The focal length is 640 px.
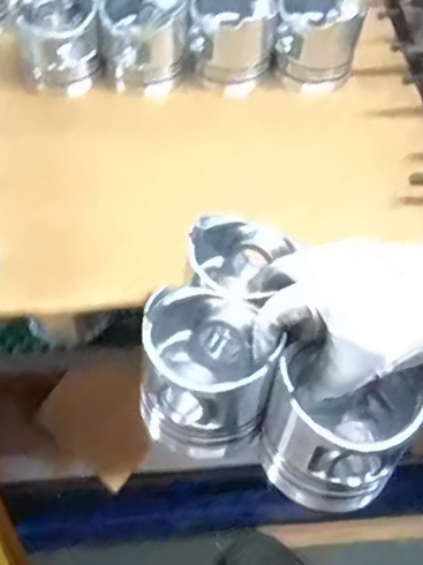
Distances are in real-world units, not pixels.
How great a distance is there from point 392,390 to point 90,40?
20.21 inches

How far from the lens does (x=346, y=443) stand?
369 millimetres

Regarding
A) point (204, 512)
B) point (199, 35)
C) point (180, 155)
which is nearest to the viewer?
point (199, 35)

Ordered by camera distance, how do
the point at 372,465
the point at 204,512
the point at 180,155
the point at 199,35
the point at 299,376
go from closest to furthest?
the point at 372,465 < the point at 299,376 < the point at 199,35 < the point at 180,155 < the point at 204,512

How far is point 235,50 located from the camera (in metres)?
0.741

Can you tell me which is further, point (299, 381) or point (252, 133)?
point (252, 133)

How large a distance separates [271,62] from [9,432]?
704mm

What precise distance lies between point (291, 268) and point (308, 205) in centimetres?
31.3

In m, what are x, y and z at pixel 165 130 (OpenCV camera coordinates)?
(-0.058, -0.186, 0.813)

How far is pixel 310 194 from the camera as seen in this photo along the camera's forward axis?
29.50 inches

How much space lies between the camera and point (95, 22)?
2.358ft

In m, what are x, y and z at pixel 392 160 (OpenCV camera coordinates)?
(0.197, -0.131, 0.724)

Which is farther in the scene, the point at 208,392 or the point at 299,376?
the point at 299,376

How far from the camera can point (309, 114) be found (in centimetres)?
77.5

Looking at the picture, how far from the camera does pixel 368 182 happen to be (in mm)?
720

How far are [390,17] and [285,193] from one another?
1.014ft

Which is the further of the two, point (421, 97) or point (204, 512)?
point (204, 512)

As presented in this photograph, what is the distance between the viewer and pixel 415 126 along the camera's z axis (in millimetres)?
747

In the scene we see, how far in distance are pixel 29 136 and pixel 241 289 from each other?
0.421 m

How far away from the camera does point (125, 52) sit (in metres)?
0.719

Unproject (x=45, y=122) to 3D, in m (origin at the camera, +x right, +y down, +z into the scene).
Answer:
(-0.197, -0.188, 0.774)

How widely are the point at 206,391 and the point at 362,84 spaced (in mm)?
539

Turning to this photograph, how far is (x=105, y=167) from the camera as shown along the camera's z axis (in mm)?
799
